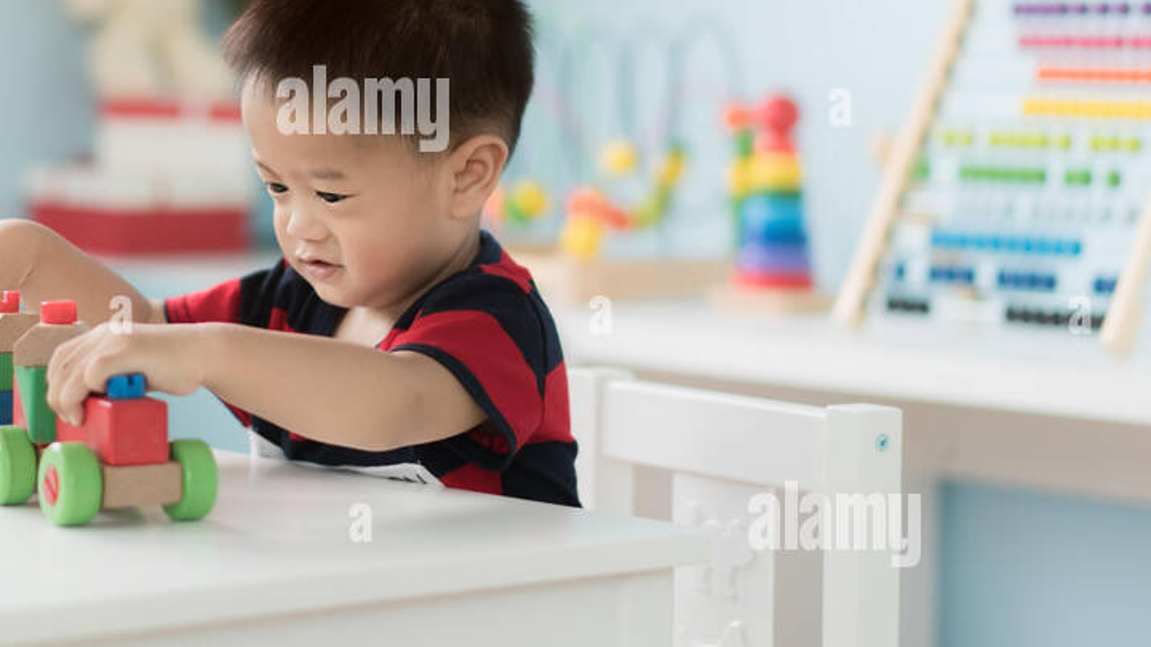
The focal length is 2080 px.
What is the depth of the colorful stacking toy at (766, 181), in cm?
266.0
